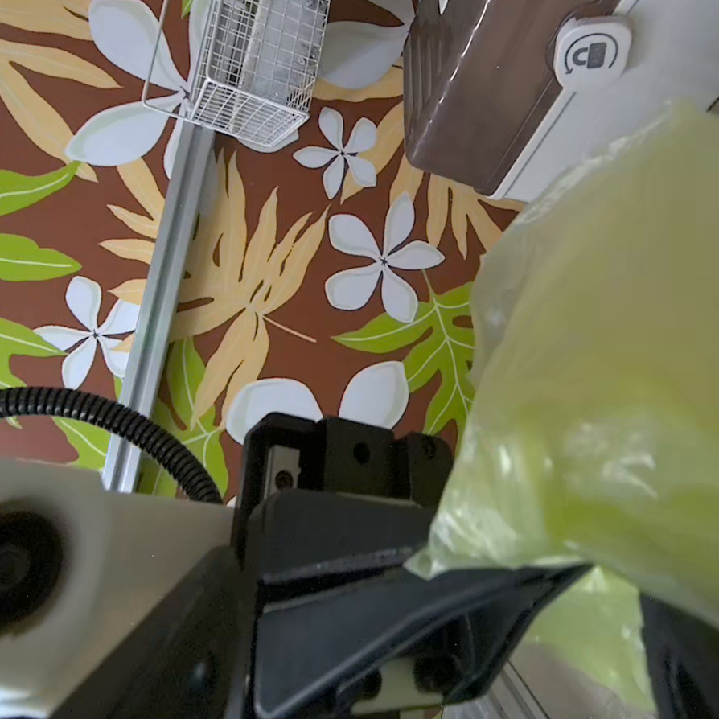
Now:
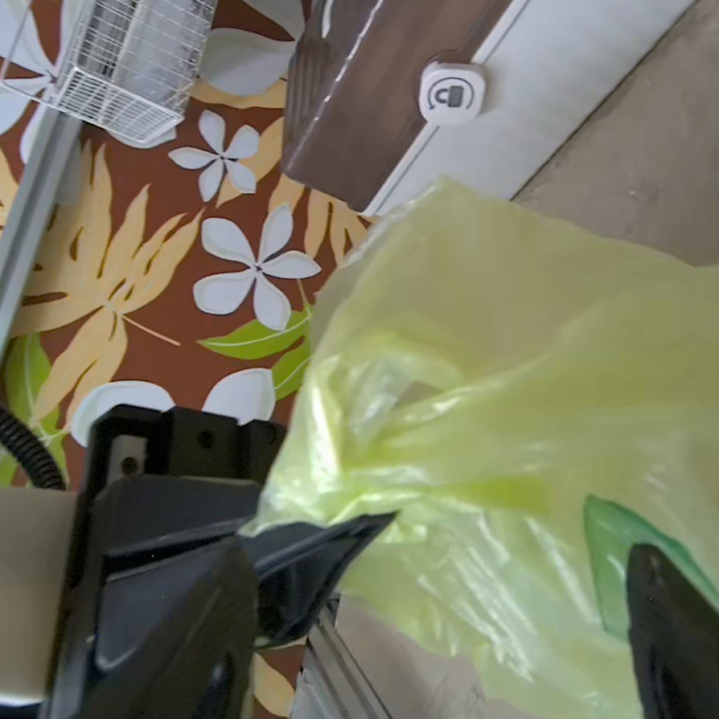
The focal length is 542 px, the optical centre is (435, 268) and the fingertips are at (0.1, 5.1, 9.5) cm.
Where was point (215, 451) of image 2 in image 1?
[371, 466]
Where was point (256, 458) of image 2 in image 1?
[415, 476]
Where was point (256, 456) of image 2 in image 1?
[414, 474]
